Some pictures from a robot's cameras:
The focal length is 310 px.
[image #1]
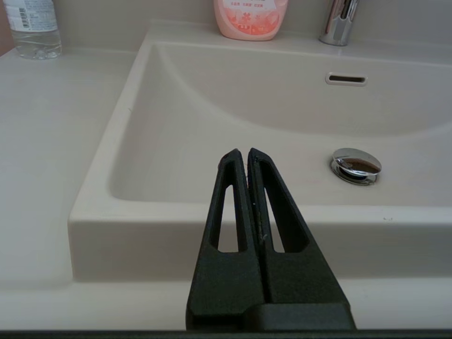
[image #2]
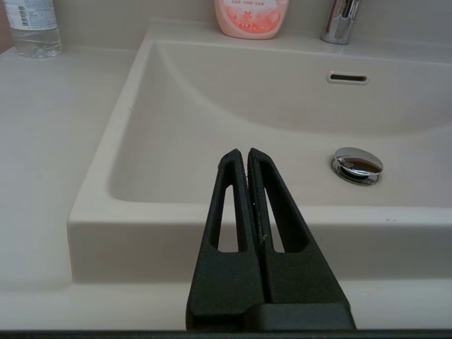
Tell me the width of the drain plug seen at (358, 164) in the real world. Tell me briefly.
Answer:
The drain plug seen at (358, 164) is approximately 6.8 centimetres in width.
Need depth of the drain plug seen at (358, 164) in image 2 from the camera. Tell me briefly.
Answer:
The drain plug seen at (358, 164) in image 2 sits 43.0 centimetres from the camera.
